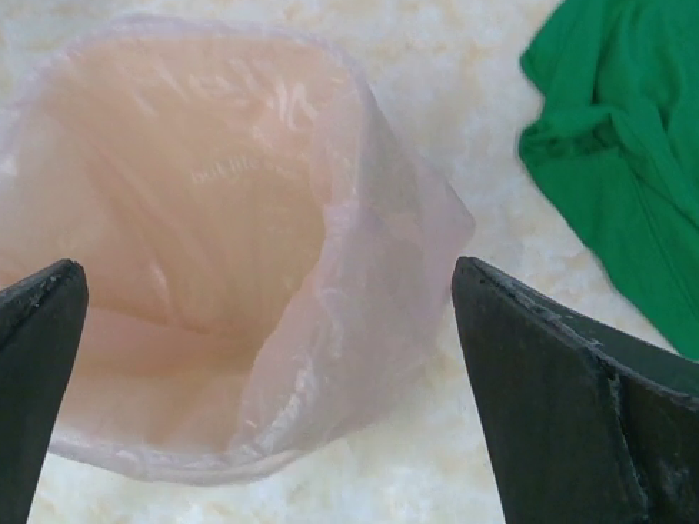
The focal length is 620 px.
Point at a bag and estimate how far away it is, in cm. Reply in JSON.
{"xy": [197, 166], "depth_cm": 44.9}
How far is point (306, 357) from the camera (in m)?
0.251
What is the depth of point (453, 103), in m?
0.558
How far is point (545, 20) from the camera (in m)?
0.555
